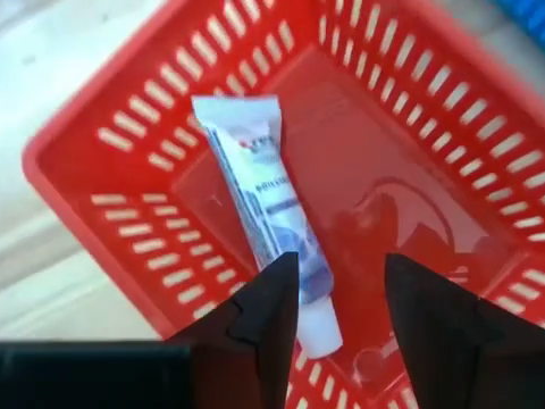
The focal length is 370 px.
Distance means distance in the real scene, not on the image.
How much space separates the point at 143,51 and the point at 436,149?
0.106 meters

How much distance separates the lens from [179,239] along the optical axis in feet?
0.457

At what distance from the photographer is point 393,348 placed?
140 millimetres

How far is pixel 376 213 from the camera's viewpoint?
146 mm

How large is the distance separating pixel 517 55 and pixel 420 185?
6.7cm

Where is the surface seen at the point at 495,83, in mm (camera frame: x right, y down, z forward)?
(58, -31, 90)

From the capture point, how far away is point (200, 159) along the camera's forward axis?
6.31 inches

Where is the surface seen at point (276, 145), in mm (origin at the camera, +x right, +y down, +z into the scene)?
(2, -23, 144)

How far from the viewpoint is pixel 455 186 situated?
13.9 centimetres

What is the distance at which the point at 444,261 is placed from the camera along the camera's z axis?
0.139 meters

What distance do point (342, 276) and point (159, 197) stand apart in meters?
0.080

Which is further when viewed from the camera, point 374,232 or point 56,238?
point 56,238

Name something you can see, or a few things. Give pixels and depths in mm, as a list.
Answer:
- white toothpaste tube (268, 205): 130 mm
- red bin (70, 149): 120 mm

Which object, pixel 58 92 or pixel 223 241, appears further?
pixel 58 92

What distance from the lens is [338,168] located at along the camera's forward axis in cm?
15.0

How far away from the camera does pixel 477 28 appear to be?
14.4cm

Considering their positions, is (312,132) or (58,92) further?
(58,92)

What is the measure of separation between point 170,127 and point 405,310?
0.340ft
